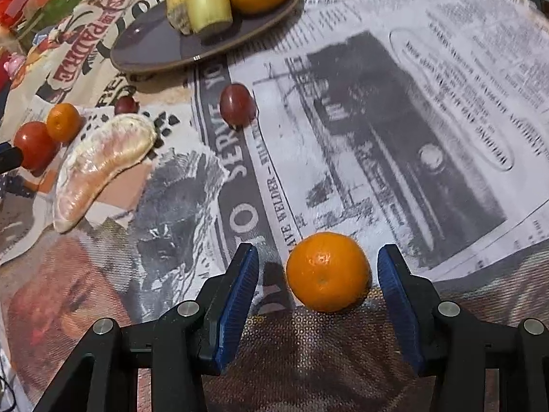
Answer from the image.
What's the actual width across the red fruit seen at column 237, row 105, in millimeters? About 22 mm across.
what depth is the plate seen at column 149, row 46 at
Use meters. 0.243 m, roughly.
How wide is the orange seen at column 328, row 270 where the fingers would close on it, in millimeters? 33 mm or so.
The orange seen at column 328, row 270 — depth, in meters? The depth is 0.111 m.
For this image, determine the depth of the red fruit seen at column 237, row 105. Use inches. I'd say 6.9 in.
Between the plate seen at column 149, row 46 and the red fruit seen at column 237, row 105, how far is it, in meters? Around 0.163 m.
